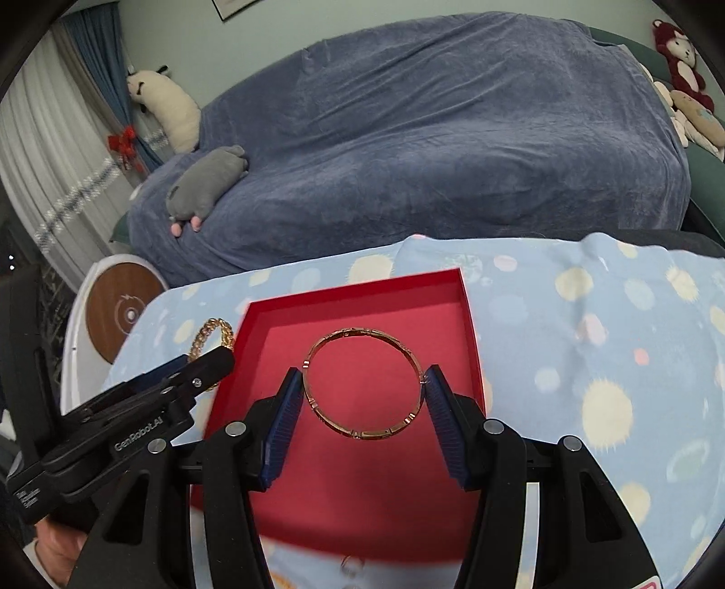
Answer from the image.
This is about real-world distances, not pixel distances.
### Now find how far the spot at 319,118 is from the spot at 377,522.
About 1.238 metres apart.

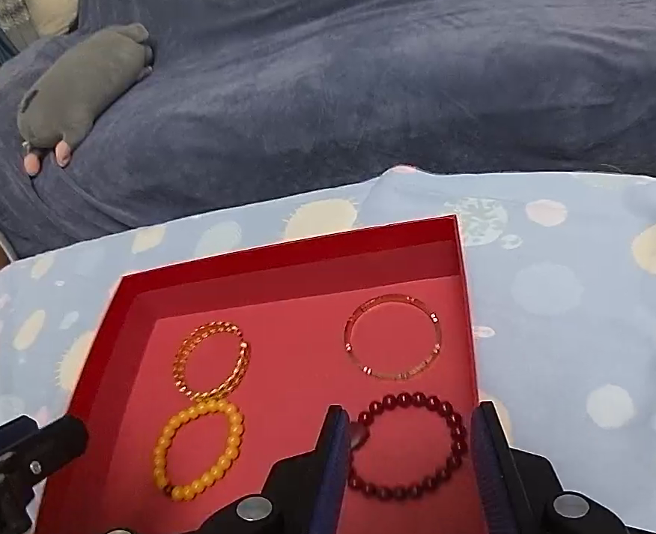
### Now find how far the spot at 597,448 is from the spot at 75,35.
About 1.747 metres apart.

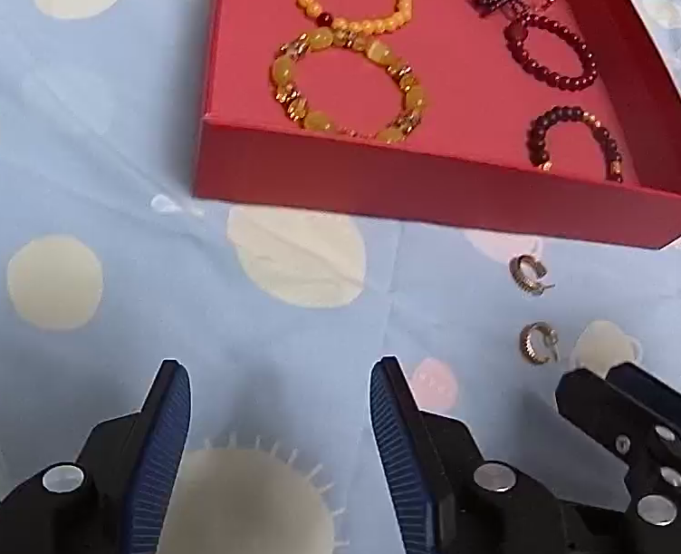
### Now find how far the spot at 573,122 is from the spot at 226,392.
About 0.231 metres apart.

